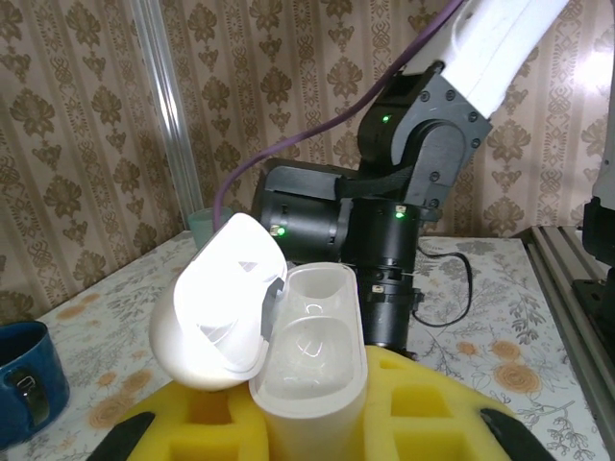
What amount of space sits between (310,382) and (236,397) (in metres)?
0.013

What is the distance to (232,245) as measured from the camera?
0.286 feet

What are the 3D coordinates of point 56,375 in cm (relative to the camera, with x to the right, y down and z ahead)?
(-25.4, 14.3, 36.9)

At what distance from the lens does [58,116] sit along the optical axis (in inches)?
24.08

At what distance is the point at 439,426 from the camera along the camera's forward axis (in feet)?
0.187

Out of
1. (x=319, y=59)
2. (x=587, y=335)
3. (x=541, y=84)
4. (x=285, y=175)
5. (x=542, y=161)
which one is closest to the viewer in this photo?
(x=285, y=175)

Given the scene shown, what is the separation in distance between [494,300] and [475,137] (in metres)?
0.308

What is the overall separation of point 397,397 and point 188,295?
1.63 inches

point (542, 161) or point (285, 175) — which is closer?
point (285, 175)

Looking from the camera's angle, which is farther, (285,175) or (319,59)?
(319,59)

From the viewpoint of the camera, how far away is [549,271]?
536mm

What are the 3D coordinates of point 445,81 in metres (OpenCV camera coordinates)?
(0.083, -0.093, 0.230)

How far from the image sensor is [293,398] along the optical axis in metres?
0.062

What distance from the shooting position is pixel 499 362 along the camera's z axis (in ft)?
1.236

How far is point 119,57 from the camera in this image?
0.719 metres

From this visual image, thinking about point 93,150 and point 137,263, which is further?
point 137,263

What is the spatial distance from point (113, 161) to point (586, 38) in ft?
2.706

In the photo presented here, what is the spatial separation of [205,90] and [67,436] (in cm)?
66.7

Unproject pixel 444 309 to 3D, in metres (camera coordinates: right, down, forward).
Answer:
(0.169, 0.100, 0.473)

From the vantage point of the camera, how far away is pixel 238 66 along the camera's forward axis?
2.469 feet

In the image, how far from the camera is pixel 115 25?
709 mm

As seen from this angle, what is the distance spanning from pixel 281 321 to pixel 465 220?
70.5 cm

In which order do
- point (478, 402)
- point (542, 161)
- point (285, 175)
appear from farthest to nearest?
point (542, 161) → point (285, 175) → point (478, 402)
